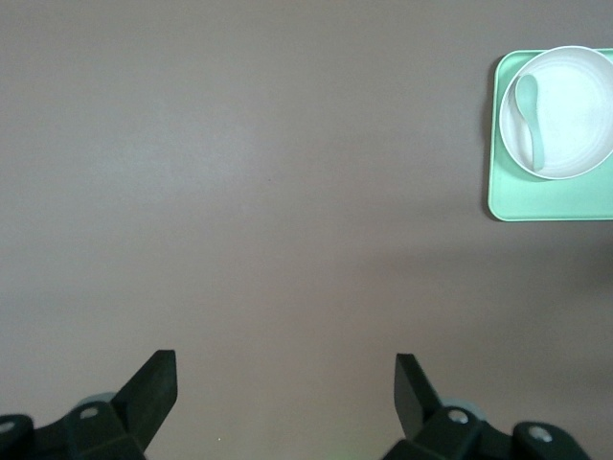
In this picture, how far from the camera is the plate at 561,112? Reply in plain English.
58.7 cm or so.
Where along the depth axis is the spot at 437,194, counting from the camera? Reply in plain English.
The camera is 61.1 cm from the spot at 437,194.
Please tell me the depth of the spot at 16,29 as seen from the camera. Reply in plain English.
The camera is 57.7 cm from the spot at 16,29.
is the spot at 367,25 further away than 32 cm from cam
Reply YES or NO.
YES
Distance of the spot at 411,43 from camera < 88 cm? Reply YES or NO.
YES
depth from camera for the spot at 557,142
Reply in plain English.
It's roughly 59.4 cm from the lens.
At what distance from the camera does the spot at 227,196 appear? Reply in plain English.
I'd say 61.3 cm.
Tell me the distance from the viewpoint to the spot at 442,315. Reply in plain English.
64.0 cm.
